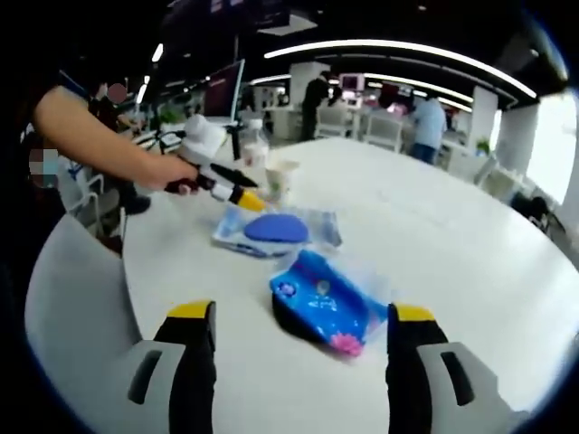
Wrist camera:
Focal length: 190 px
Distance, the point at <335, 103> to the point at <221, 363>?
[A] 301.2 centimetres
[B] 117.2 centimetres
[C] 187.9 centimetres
[A]
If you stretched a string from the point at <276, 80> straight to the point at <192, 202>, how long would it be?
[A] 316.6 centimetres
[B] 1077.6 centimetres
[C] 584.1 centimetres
[C]
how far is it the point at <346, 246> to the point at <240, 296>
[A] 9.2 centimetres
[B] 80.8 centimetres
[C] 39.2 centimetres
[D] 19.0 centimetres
[D]
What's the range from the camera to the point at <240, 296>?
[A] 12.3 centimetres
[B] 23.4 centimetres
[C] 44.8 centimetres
[B]
